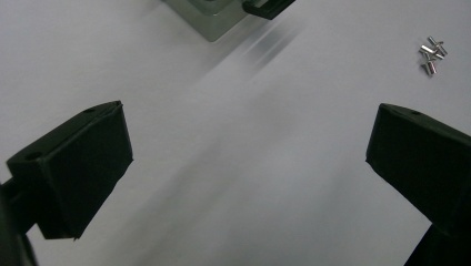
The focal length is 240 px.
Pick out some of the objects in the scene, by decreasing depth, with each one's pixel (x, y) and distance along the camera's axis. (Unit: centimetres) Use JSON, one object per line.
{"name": "small silver metal pin", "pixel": [441, 50], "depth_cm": 18.7}
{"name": "small silver metal pin", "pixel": [423, 49], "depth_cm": 18.6}
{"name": "small silver metal pin", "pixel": [429, 65], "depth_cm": 18.3}
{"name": "black plastic part", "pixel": [428, 161], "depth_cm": 8.4}
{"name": "black plastic part", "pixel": [69, 172], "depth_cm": 7.5}

